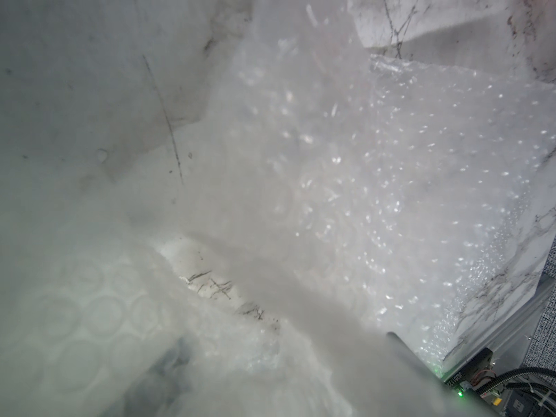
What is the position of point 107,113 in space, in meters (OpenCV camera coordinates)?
(-0.066, -0.035, 0.093)

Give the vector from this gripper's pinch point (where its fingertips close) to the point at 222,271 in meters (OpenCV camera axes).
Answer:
(-0.035, -0.017, 0.042)

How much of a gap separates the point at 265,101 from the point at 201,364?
0.135 m

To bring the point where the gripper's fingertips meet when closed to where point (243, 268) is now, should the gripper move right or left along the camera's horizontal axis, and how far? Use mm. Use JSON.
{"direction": "left", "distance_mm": 23}

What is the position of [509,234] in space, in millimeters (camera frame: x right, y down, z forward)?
(292, 31, 286)

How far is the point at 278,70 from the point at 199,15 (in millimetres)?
37

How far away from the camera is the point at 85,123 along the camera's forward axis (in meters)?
0.091

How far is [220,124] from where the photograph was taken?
11.1cm

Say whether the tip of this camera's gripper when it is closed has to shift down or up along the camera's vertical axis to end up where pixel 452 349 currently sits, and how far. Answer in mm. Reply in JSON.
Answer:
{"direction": "down", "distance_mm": 141}

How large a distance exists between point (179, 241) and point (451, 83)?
7.86 inches

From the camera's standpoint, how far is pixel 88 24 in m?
0.083

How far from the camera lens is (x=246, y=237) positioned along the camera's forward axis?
0.135m

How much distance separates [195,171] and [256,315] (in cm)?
9.8

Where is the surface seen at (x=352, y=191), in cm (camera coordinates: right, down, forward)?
(4.9, -1.0, 15.1)

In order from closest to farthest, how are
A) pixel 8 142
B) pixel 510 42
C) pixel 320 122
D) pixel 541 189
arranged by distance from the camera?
pixel 8 142 → pixel 320 122 → pixel 510 42 → pixel 541 189

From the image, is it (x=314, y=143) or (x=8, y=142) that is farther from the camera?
(x=314, y=143)

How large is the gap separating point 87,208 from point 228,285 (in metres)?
0.079

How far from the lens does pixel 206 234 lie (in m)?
0.125

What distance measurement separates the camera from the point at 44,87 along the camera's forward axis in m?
0.084

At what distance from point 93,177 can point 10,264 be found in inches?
1.80

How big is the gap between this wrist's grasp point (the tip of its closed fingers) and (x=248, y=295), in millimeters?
59

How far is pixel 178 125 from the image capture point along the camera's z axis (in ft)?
0.341

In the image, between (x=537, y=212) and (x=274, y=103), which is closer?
(x=274, y=103)

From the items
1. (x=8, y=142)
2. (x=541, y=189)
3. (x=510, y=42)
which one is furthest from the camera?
(x=541, y=189)

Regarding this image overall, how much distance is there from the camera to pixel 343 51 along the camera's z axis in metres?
0.123

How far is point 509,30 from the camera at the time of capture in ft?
0.552

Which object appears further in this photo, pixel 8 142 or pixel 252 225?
pixel 252 225
